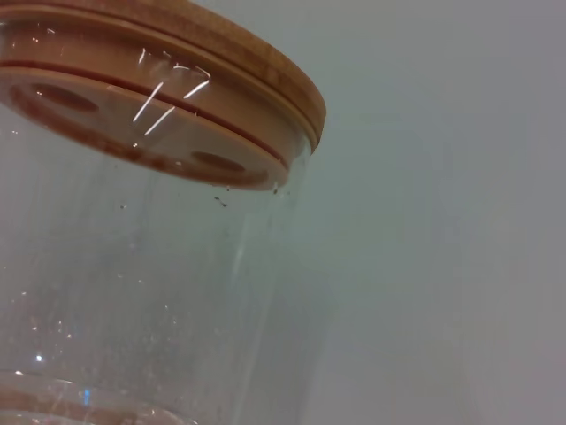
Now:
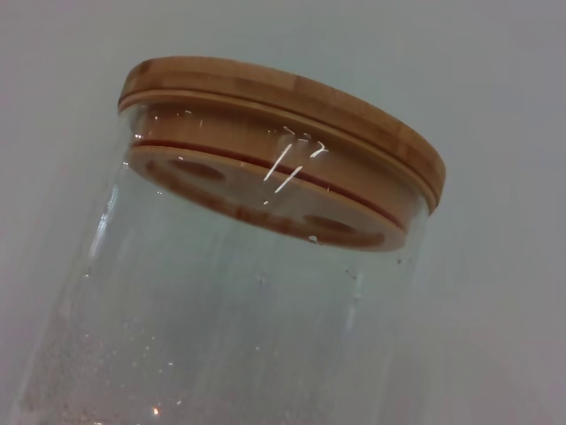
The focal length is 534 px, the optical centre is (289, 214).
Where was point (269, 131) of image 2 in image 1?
[131, 49]
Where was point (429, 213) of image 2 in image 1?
[311, 151]
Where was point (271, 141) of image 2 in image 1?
[134, 60]
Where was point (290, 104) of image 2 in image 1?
[150, 19]
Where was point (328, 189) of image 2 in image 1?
[196, 114]
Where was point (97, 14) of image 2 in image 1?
out of view
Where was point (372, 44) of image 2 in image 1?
out of view
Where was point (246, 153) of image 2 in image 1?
[107, 72]
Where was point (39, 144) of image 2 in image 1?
out of view
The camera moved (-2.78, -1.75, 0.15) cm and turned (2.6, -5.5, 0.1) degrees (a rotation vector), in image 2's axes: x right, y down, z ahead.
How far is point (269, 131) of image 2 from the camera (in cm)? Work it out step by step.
Same point in image 1: (131, 49)
Lens distortion: small
Corrected for the turn = (131, 49) rotated by (-2.6, 5.5, -0.1) degrees = (187, 79)
Parallax in x = 187 − 269 = -82 px
Pixels from centre = 187 − 289 = -102 px
Depth = (focal length × move right − pixels from centre × move ahead) / parallax = (534 × (-2.78) − (-102) × 0.15) / (-82) = (-1484.52 − (-15.3)) / (-82) = -1469.22 / (-82) = 17.9 cm
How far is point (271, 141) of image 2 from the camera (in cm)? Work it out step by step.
Same point in image 1: (134, 60)
Lens distortion: small
Corrected for the turn = (134, 60) rotated by (-2.6, 5.5, -0.1) degrees = (189, 89)
Parallax in x = 189 − 271 = -82 px
Pixels from centre = 189 − 289 = -100 px
Depth = (focal length × move right − pixels from centre × move ahead) / parallax = (534 × (-2.78) − (-100) × 0.15) / (-82) = (-1484.52 − (-15)) / (-82) = -1469.52 / (-82) = 17.9 cm
